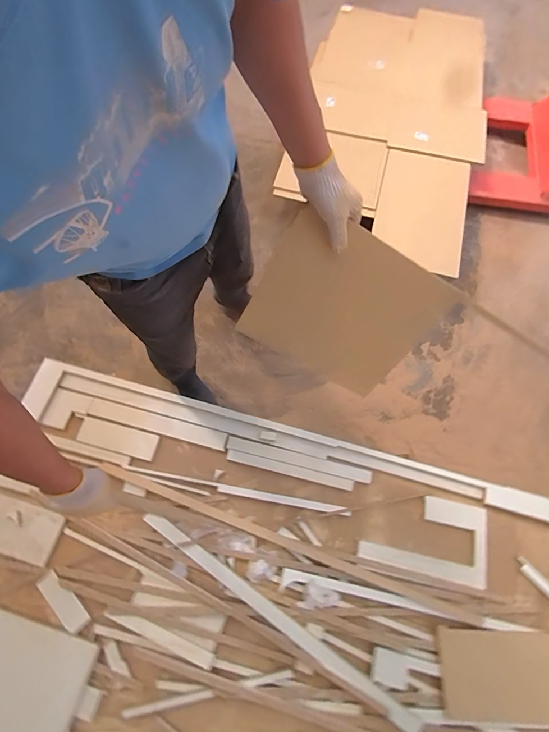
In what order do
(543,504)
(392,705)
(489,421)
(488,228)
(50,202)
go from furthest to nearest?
(488,228) > (489,421) > (543,504) > (392,705) > (50,202)

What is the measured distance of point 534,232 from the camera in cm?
164.8

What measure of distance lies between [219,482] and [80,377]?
0.601 metres

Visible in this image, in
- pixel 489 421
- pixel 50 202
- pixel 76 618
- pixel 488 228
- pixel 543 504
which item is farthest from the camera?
pixel 488 228

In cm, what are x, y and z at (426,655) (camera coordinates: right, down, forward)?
(41.1, 78.4, 95.0)

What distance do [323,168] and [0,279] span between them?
1.438 ft

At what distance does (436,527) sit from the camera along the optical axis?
1.077 metres

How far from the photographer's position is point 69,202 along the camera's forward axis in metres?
0.243

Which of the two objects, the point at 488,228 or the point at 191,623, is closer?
the point at 191,623

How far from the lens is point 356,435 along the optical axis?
1.312 metres

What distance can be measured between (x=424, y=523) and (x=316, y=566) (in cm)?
36.1

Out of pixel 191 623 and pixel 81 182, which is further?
pixel 191 623

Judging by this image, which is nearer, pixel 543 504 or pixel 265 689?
pixel 265 689

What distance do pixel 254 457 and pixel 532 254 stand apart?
1.555 meters

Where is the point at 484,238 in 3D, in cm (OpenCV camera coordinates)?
(99.2, -60.0, 165.5)

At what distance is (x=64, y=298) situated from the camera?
4.748 feet

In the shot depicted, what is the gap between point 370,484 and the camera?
3.665ft

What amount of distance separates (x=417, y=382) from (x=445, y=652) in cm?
84.2

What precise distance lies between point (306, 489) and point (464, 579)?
0.513m

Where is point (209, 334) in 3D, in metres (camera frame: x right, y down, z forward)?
(-0.264, -0.127, 1.426)

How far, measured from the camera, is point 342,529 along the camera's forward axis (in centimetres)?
107.7

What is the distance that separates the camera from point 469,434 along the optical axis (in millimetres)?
1309

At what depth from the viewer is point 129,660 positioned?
0.944 meters
